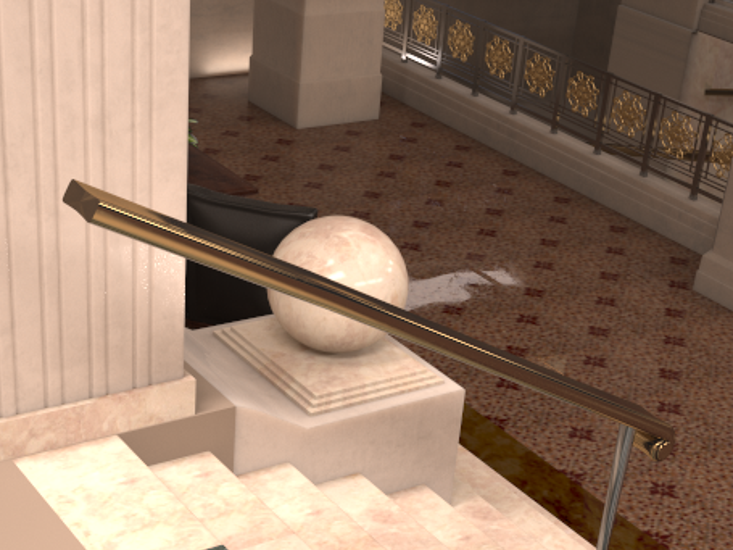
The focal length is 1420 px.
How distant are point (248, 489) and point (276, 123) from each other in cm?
626

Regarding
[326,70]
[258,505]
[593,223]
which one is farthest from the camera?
[326,70]

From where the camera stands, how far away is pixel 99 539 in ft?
12.3

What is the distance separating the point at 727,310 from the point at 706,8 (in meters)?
6.74

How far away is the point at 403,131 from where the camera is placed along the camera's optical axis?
1040cm

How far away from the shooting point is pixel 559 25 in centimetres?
2303

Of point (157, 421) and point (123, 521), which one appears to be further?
point (157, 421)

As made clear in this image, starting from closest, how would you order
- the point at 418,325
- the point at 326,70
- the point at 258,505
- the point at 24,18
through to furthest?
the point at 24,18 → the point at 418,325 → the point at 258,505 → the point at 326,70

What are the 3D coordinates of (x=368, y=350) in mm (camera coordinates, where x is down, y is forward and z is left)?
(277, 5173, -6)

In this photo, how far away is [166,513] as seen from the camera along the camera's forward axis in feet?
12.8

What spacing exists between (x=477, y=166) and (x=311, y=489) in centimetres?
553

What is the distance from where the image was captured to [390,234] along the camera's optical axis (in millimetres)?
8566

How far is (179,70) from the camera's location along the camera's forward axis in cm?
398

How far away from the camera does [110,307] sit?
4128mm

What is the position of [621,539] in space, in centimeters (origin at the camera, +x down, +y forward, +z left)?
(108, 571, -104)

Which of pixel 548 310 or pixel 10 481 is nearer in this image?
pixel 10 481

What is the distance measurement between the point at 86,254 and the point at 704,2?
1108 centimetres

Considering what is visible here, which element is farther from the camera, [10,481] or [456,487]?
[456,487]

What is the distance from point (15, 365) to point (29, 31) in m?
0.93

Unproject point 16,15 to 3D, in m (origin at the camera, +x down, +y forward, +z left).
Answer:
(-0.64, 3.66, 0.87)

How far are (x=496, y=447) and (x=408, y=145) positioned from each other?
13.6 feet

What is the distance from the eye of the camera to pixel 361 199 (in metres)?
9.07

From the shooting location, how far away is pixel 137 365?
14.0ft
